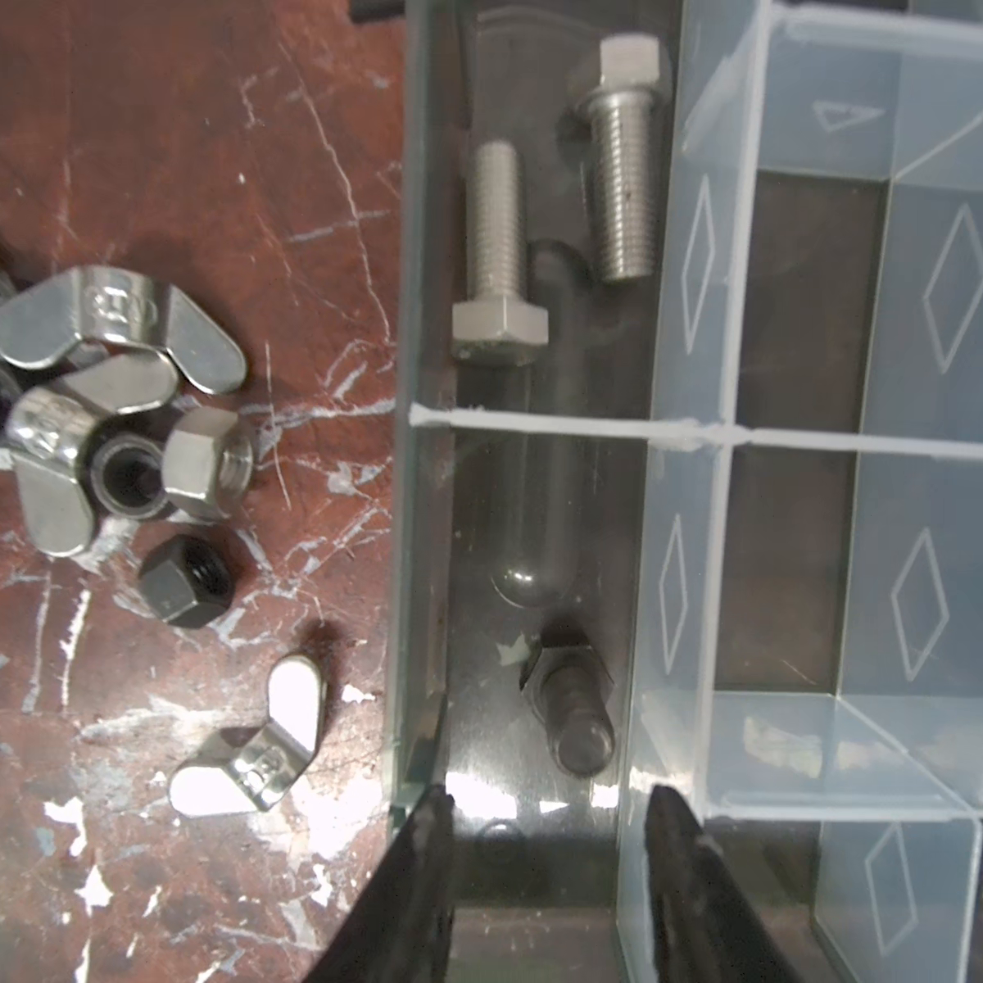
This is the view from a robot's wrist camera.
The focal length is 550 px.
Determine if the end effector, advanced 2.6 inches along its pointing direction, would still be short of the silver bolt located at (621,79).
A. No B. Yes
B
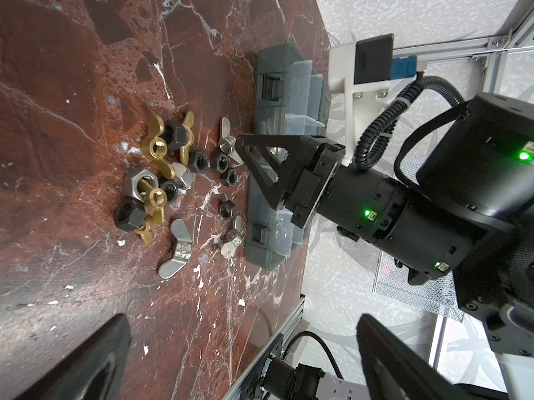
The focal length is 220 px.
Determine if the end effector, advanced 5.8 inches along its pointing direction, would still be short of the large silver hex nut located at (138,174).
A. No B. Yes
A
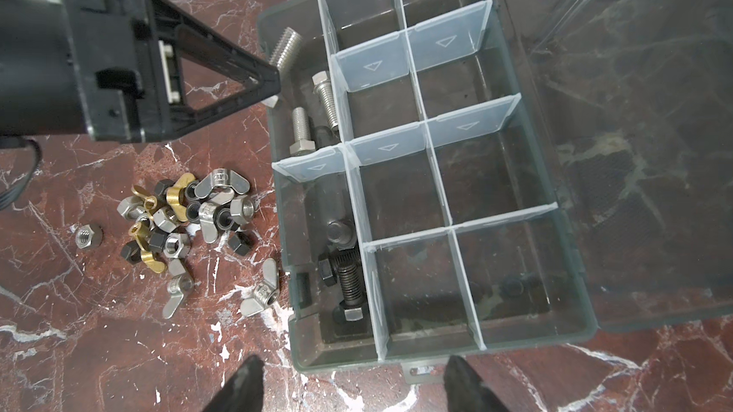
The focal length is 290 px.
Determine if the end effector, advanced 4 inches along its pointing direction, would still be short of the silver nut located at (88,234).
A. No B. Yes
B
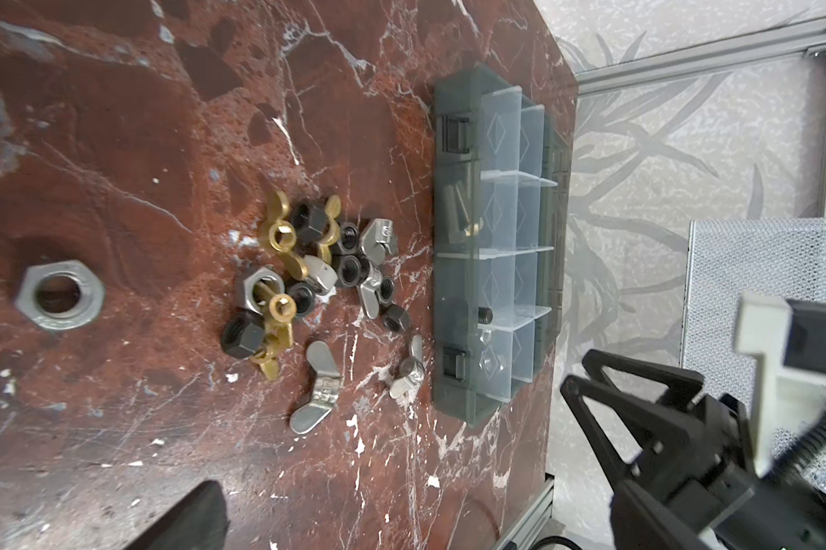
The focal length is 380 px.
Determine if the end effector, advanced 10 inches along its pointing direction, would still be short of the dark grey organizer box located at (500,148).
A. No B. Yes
B
